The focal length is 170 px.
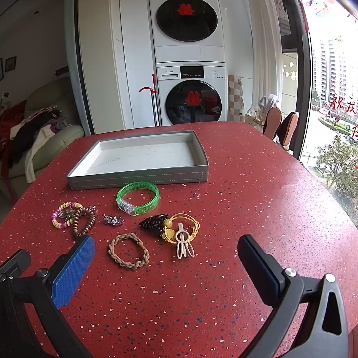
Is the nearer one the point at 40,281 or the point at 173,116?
the point at 40,281

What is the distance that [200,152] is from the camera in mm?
390

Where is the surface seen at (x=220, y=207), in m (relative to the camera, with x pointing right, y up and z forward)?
(0.067, -0.045, 0.265)

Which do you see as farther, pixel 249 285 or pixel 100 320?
pixel 249 285

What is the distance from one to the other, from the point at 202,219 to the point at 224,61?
1.443m

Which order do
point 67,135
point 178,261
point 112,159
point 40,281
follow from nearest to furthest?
point 40,281 < point 178,261 < point 112,159 < point 67,135

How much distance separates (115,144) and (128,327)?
1.525 ft

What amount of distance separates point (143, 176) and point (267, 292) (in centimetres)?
27.4

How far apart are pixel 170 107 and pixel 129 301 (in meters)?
1.446

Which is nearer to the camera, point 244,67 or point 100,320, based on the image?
point 100,320

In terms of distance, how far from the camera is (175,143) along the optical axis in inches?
19.22

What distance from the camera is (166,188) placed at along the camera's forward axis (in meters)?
0.312

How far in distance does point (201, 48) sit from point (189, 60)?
0.502 ft

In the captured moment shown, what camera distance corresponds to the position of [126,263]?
17.7 cm

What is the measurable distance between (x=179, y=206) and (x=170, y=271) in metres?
0.114

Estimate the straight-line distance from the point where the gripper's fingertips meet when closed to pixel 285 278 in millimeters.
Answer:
91

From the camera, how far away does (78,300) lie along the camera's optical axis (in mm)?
133

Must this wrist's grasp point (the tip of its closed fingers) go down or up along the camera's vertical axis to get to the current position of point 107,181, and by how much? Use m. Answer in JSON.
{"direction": "up", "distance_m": 0.040}

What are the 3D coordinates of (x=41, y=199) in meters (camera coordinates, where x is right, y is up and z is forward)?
(-0.320, -0.045, 0.297)

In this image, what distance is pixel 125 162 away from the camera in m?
0.399

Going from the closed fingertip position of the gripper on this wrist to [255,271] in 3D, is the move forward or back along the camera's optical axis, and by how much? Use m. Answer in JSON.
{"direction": "back", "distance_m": 0.047}

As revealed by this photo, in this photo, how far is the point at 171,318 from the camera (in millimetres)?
128

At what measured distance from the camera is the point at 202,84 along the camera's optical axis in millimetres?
1263

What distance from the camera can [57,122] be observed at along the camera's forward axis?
1039 millimetres

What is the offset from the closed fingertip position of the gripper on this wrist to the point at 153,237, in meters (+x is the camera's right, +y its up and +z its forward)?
(-0.025, -0.036, 0.093)

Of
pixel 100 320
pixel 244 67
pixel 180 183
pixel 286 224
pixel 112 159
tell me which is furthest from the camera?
pixel 244 67

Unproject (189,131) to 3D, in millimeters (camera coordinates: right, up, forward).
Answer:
(30, 135, 475)
